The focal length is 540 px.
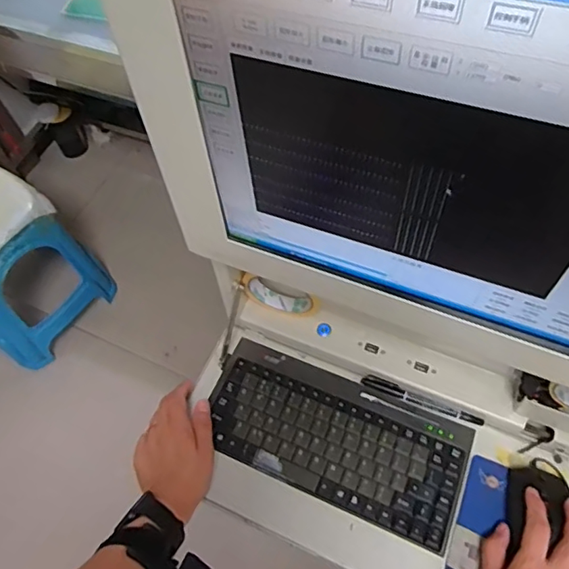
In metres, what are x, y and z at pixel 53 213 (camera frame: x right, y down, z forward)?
(-0.615, -0.190, 1.408)

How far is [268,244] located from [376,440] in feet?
0.962

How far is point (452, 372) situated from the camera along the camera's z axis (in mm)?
624

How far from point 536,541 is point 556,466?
0.113 m

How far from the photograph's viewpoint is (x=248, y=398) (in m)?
0.648

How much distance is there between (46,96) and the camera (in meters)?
2.008

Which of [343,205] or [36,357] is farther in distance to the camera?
[36,357]

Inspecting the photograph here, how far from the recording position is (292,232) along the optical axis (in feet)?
1.409

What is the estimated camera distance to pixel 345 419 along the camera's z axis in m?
0.631

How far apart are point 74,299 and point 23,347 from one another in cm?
19.2

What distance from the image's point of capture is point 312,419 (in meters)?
0.632

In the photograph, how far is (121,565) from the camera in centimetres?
47.0

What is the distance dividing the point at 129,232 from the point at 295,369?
137.2 cm

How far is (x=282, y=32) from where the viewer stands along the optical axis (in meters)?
0.266

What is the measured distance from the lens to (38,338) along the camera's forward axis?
152.7cm

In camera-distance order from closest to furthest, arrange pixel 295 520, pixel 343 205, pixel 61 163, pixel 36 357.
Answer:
pixel 343 205
pixel 295 520
pixel 36 357
pixel 61 163

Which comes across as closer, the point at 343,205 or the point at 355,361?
the point at 343,205

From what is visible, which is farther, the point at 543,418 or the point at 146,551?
the point at 543,418

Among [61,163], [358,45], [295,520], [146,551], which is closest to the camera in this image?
[358,45]

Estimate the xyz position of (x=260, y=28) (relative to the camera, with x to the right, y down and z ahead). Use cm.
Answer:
(-1.2, -13.2, 27.1)

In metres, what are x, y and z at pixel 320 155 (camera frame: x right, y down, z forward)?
(0.024, -0.085, 0.350)

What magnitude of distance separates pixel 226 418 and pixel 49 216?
997mm

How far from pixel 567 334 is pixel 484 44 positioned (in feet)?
0.766
